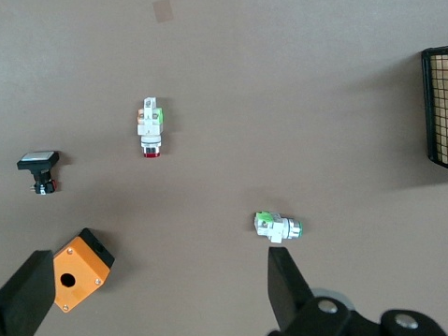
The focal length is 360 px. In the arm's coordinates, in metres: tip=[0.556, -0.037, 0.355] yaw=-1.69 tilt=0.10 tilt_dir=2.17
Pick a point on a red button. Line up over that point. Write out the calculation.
Red button: pixel (149, 130)
Spot straight below the gripper: (198, 124)
Error right in the image ≈ -0.064 m
Error up in the image ≈ -0.002 m
Image right, in the arm's axes = (cos(yaw), sin(yaw)) = (cos(-1.69), sin(-1.69)) = (-0.119, -0.993)
Image up, in the arm's axes = (-sin(yaw), cos(yaw)) = (0.993, -0.119)
Move = error right × image right + error up × image up = -0.064 × (-0.119, -0.993) + (-0.002) × (0.993, -0.119) = (0.006, 0.064) m
Target = tip + move = (0.556, -0.037) + (0.006, 0.064) = (0.562, 0.027) m
Length of the move = √(0.006² + 0.064²) = 0.064 m
Already lined up (within 0.02 m)? 0.064 ≥ 0.02, so no
